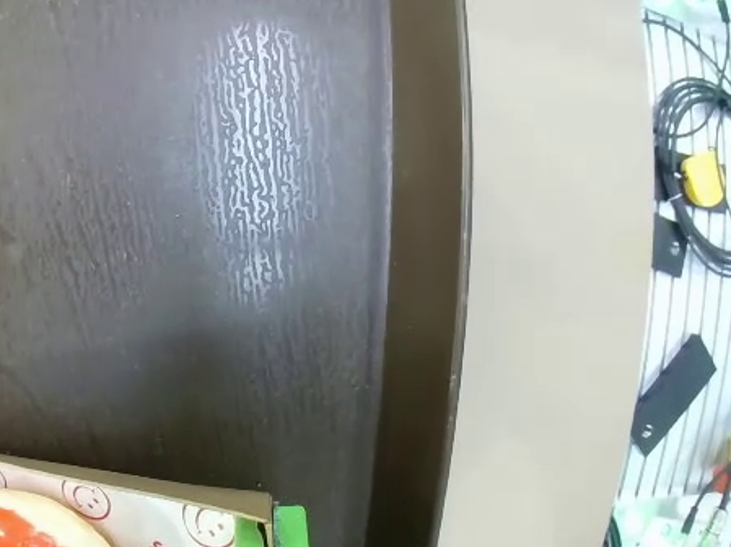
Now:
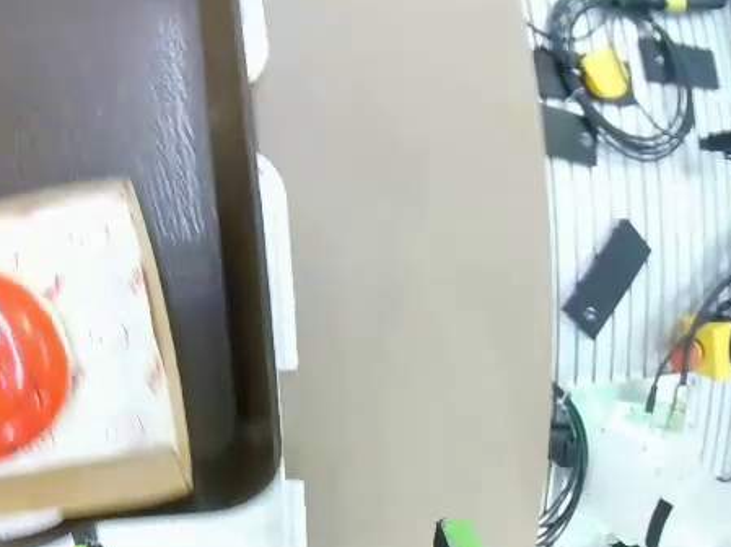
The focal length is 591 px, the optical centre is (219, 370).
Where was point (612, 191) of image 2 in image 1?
[690, 302]
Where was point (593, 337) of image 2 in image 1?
[645, 454]
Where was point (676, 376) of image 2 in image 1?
[717, 498]
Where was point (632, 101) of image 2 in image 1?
[723, 209]
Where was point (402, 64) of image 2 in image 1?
[524, 169]
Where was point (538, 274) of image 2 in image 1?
[620, 412]
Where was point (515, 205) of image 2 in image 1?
[612, 339]
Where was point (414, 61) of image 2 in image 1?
[537, 166]
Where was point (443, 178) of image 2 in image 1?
[547, 304]
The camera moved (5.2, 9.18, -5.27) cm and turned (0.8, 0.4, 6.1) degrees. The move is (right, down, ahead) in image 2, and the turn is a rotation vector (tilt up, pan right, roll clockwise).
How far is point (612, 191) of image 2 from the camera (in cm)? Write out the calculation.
Same point in image 1: (690, 302)
Lens distortion: too large to triangulate
Depth by eye ≈ 59.2 cm
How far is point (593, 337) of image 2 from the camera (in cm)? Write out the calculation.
Same point in image 1: (645, 454)
Lens distortion: too large to triangulate
Depth by eye ≈ 61.3 cm
